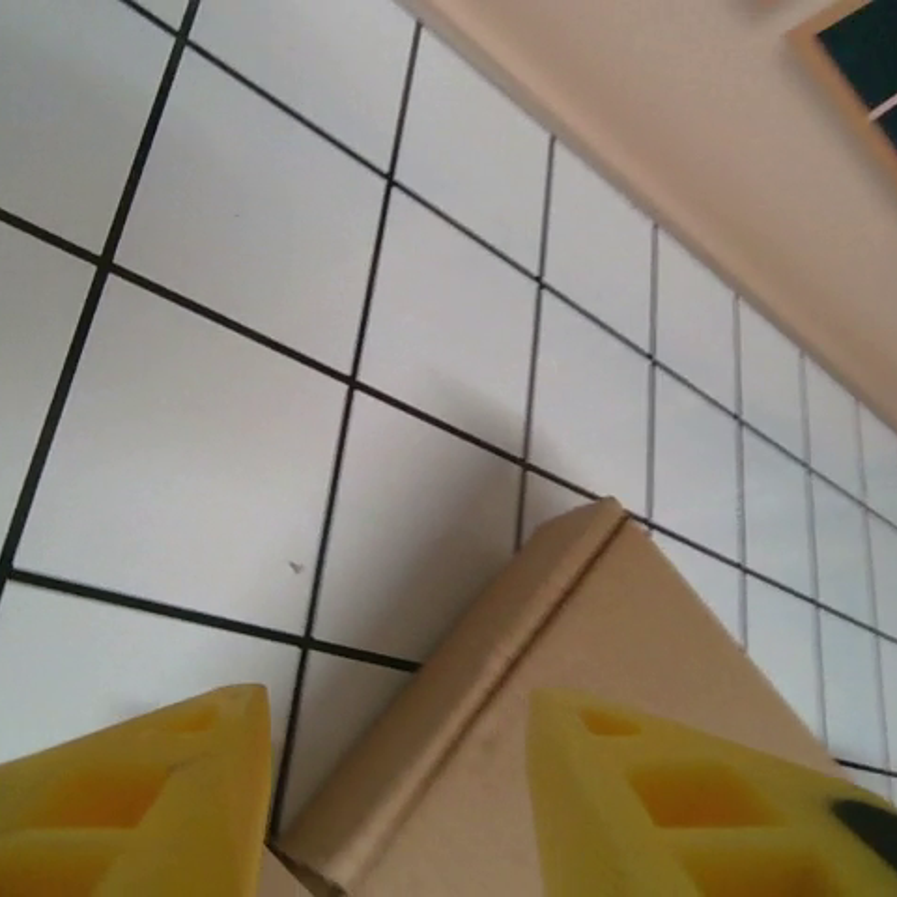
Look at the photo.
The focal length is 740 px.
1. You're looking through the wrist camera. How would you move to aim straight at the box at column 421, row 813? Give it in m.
Right by 0.008 m, then down by 0.114 m.
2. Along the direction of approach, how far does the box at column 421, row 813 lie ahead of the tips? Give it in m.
0.074 m.
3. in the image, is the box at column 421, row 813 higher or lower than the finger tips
Lower.
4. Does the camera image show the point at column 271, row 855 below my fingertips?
Yes.
